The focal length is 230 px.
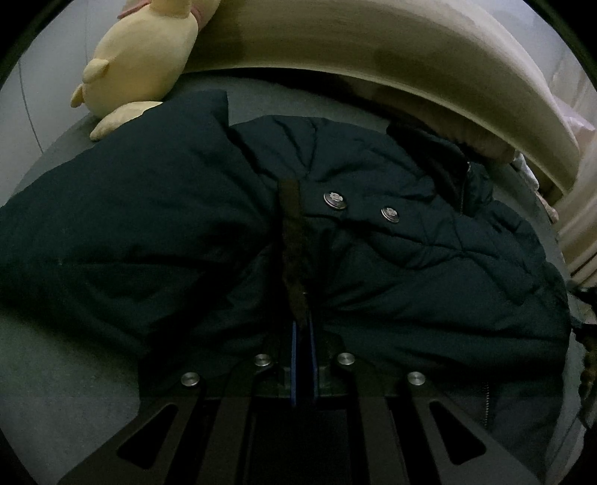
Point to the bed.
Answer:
(49, 373)

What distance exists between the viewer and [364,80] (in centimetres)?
32.2

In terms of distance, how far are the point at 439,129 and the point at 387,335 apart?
478 mm

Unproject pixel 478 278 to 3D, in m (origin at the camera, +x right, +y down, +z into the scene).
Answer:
(0.135, 0.018, 0.133)

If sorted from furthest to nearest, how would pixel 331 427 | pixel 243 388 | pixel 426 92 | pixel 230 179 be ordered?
1. pixel 426 92
2. pixel 230 179
3. pixel 331 427
4. pixel 243 388

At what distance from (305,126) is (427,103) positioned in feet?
1.141

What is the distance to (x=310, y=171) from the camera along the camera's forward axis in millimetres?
158

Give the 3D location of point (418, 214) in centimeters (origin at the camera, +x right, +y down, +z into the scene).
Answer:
(9.2, -3.0, 15.6)

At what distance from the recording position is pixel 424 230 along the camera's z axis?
146 mm

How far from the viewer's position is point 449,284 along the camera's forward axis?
0.423ft

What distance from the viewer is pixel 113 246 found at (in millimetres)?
75

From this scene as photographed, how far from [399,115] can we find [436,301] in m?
0.414

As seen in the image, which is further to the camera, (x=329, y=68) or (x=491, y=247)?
(x=329, y=68)

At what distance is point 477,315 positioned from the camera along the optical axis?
11.4 centimetres

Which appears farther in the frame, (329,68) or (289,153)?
(329,68)

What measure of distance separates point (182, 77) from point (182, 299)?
44.0cm

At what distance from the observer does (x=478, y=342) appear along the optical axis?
10.3cm

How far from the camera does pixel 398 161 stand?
194mm
